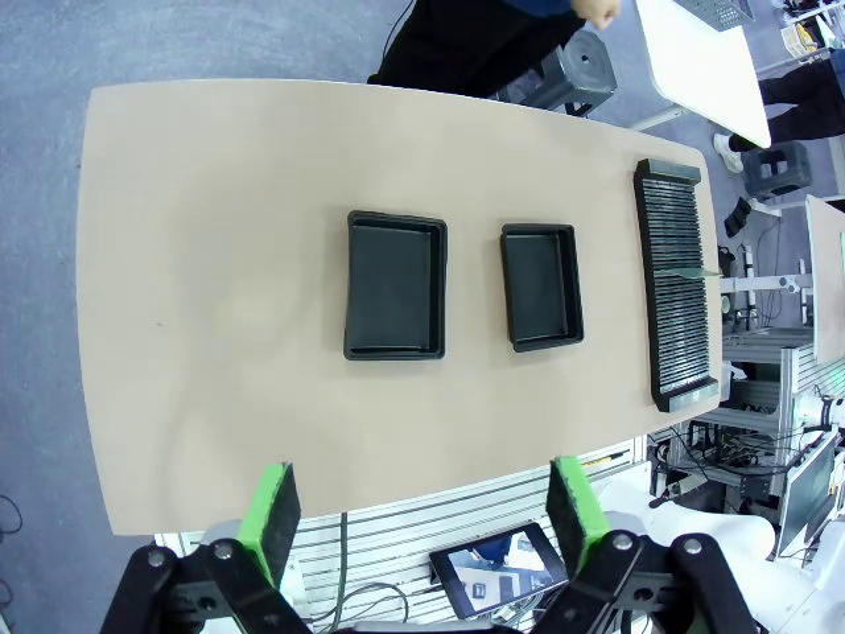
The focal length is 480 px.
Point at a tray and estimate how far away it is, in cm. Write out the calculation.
Pixel: (398, 251)
Edge pixels: (348, 285), (443, 287)
Size in the image = √((443 - 348)² + (287 - 285)²) = 95 px
Real size ≈ 13.0 cm
Distance from the camera = focal length × real size / size in the image = 480 × 13.0 / 95 = 65.7 cm
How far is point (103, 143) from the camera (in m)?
0.48
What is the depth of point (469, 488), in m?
0.85
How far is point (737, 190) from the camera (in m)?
2.44
